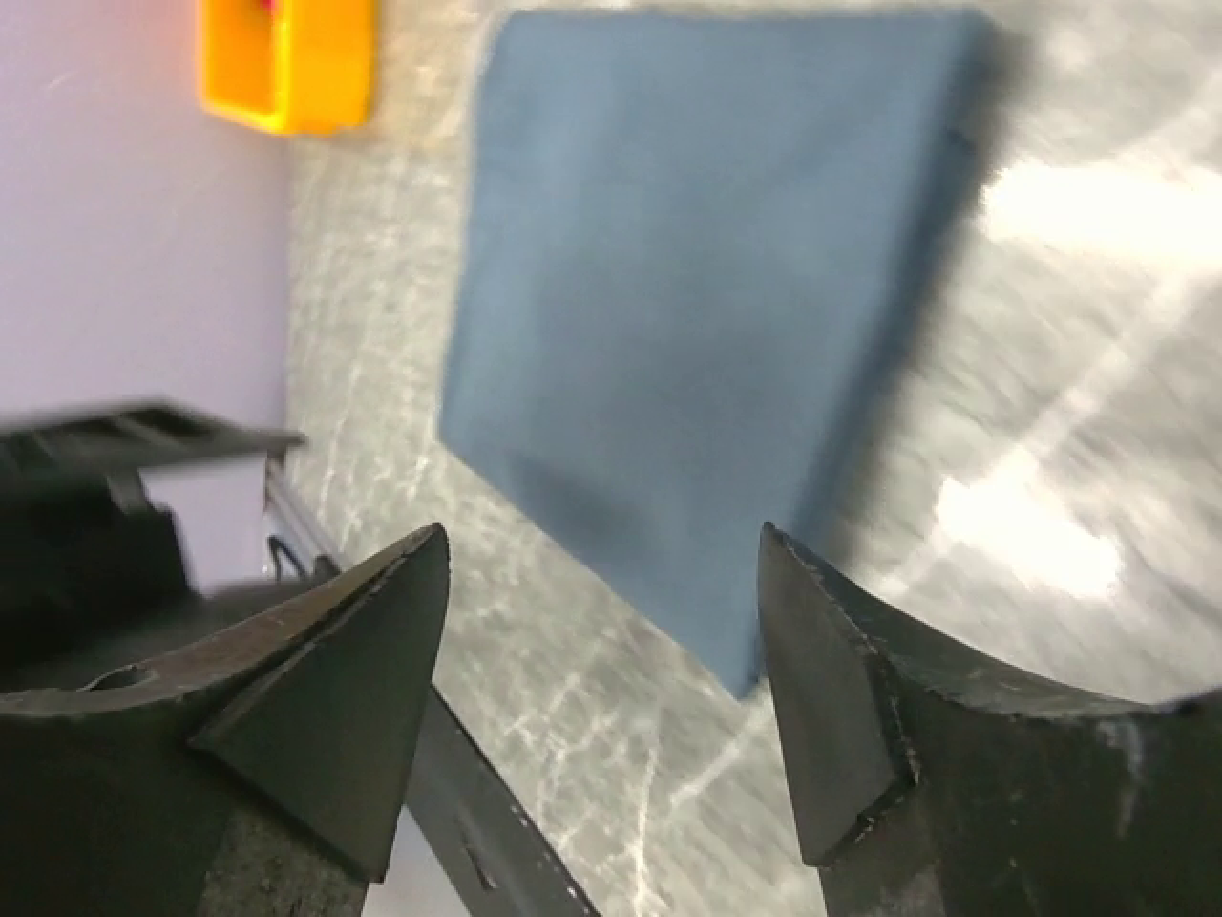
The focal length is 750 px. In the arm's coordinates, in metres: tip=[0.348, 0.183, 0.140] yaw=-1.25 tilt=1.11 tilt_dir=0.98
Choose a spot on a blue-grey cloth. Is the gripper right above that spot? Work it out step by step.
Blue-grey cloth: at (715, 201)
Going straight down, the gripper lands at: (939, 490)
Offset right in the picture ≈ -0.073 m
Offset up in the picture ≈ 0.096 m
Picture right, in the arm's axes = (cos(yaw), sin(yaw)) = (cos(-1.25), sin(-1.25)) = (0.315, -0.949)
Picture up, in the arm's axes = (-sin(yaw), cos(yaw)) = (0.949, 0.315)
Move = offset right × picture right + offset up × picture up = -0.073 × (0.315, -0.949) + 0.096 × (0.949, 0.315) = (0.068, 0.100) m
Target = tip + move = (0.348, 0.183) + (0.068, 0.100) = (0.416, 0.283) m
Distance to move = √(0.068² + 0.100²) = 0.121 m
Lined up (within 0.02 m)? 0.121 ≥ 0.02, so no
